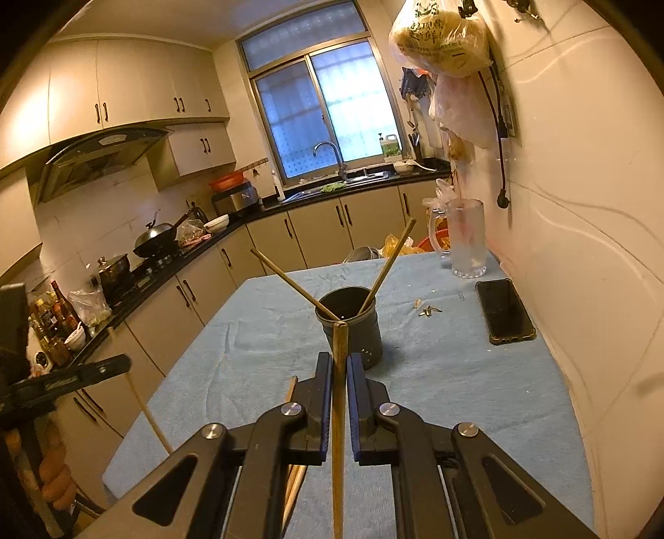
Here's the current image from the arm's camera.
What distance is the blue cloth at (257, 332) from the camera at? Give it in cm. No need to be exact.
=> 51 centimetres
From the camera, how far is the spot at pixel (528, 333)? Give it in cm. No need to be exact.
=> 30 centimetres
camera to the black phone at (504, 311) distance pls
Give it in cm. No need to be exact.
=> 35 centimetres
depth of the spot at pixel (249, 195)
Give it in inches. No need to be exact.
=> 65 inches
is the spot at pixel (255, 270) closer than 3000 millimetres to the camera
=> yes
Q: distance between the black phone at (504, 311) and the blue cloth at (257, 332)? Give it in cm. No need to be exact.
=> 47 centimetres
